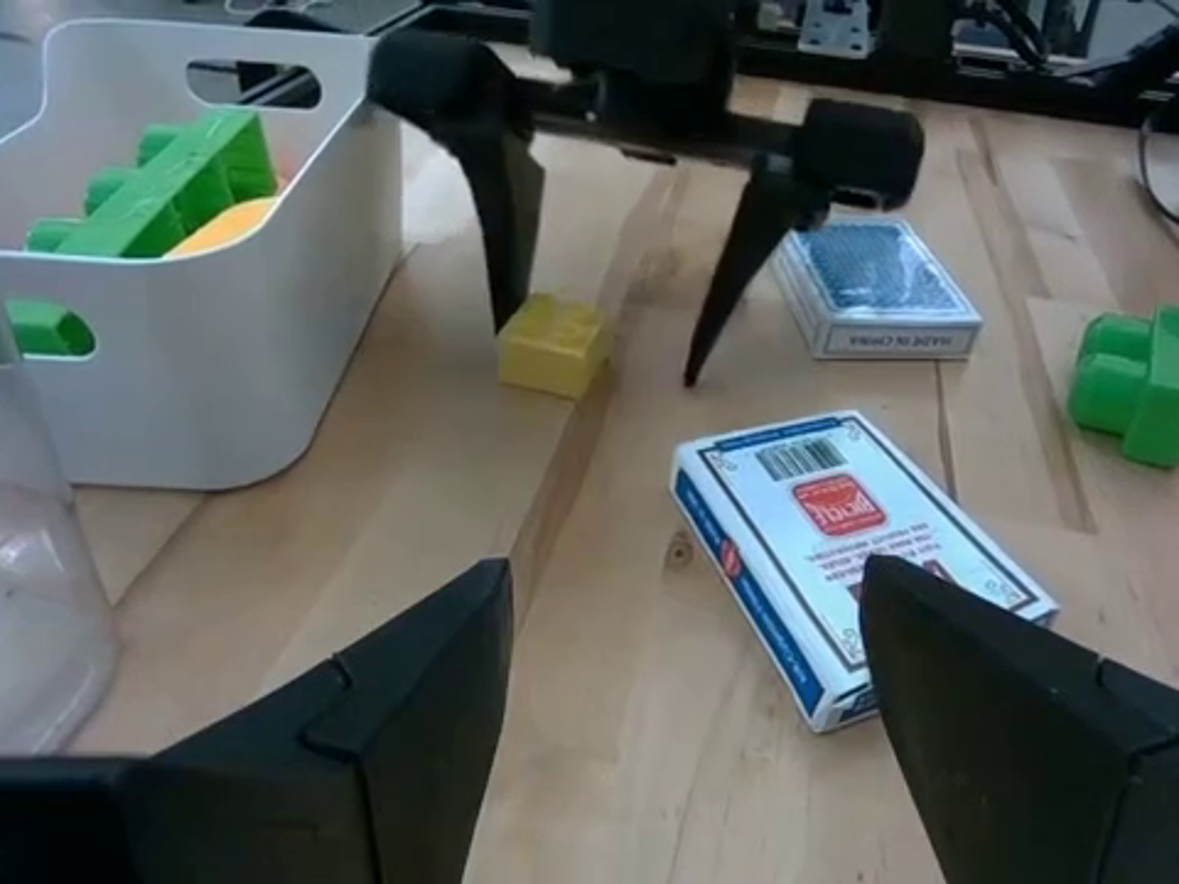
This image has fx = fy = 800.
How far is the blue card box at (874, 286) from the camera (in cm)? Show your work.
Actual size ≈ 7.1 cm
Opposite edges: (782, 286), (956, 286)
Apparent size = 956 - 782 = 174 px
Depth = focal length · actual size / apparent size = 800 · 7.1 / 174 = 32.6 cm
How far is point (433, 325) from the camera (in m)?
0.32
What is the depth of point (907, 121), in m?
0.25
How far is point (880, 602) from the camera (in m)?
0.10
